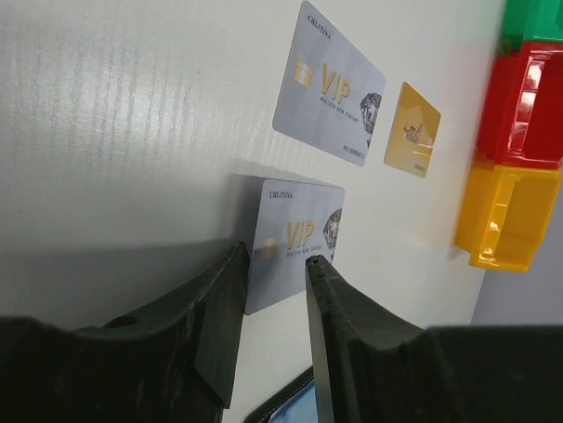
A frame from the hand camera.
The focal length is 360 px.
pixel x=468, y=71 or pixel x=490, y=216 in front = pixel x=468, y=71
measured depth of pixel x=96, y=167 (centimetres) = 10
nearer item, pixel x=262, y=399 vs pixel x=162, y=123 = pixel x=162, y=123
